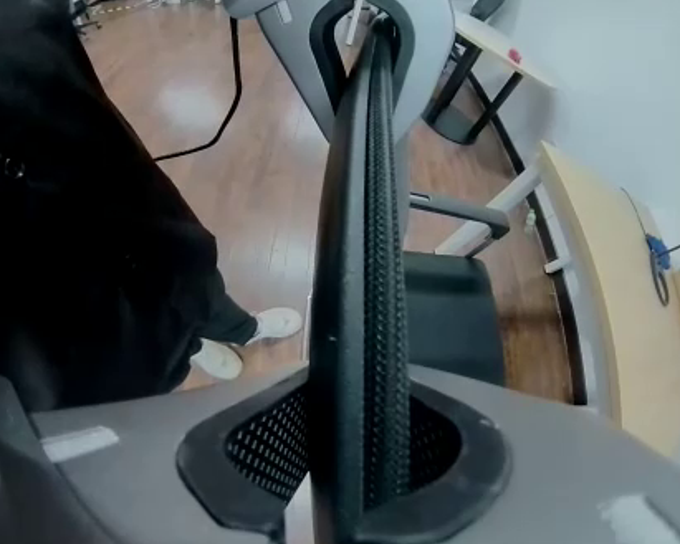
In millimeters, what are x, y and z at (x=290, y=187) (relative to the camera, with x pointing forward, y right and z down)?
(1202, -254, -422)

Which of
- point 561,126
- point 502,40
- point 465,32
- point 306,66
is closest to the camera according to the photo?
point 306,66

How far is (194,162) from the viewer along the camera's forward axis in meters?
1.134

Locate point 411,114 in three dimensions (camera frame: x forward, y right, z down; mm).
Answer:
(116, 39, -84)

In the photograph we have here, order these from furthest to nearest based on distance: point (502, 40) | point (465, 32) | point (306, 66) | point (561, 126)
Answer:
point (561, 126) → point (502, 40) → point (465, 32) → point (306, 66)

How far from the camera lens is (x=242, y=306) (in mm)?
998

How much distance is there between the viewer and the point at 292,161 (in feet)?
4.116

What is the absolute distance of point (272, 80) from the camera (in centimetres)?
145.7

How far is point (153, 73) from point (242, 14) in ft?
7.504

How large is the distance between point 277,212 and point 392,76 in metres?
1.112

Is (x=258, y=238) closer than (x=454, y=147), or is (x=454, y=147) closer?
(x=258, y=238)

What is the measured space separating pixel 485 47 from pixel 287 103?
4.093 ft

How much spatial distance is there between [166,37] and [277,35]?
2.977 metres

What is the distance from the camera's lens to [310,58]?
0.095 metres

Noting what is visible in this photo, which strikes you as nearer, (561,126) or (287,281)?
(287,281)

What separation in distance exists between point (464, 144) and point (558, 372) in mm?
1754

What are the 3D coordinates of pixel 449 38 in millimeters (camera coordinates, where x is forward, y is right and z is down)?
(77, 49, -103)

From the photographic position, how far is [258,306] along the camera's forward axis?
1011 millimetres

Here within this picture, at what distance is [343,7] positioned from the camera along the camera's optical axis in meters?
0.074

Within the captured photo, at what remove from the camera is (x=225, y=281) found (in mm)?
1012

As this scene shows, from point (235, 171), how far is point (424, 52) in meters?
1.298

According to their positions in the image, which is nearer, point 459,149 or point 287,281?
point 287,281

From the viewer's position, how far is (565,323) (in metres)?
1.311
